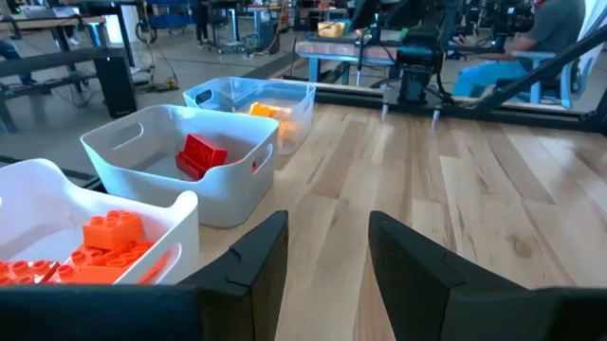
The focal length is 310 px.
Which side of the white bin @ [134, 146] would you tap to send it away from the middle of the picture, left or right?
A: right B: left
A
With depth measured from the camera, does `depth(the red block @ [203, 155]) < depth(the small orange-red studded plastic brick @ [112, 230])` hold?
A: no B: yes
A
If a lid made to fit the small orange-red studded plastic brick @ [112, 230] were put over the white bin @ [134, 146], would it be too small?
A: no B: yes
B
